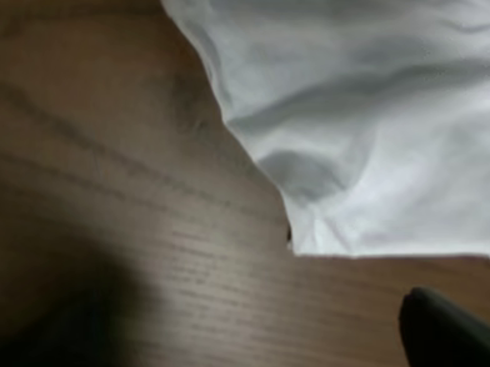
Is the white cloth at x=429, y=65 leftward or rightward of the gripper? Tell me briefly.
Answer: Right.
How far ahead of the fingertips, in the direction they point, is the white cloth? Tell me briefly.
Answer: About 0.109 m along the axis.
For the gripper to line up with the white cloth, what vertical move in the gripper's frame is needed? Tell me briefly.
Answer: 0.033 m up in the tool frame.
